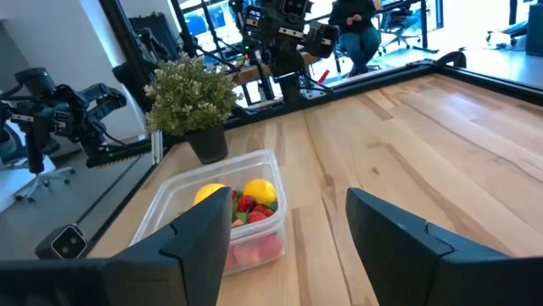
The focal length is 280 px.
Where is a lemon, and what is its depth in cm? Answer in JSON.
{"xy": [259, 188], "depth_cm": 37.1}
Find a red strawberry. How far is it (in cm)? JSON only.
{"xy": [246, 202], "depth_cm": 35.5}
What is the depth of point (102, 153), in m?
0.83
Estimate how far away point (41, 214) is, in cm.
268.5
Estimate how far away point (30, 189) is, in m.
3.32
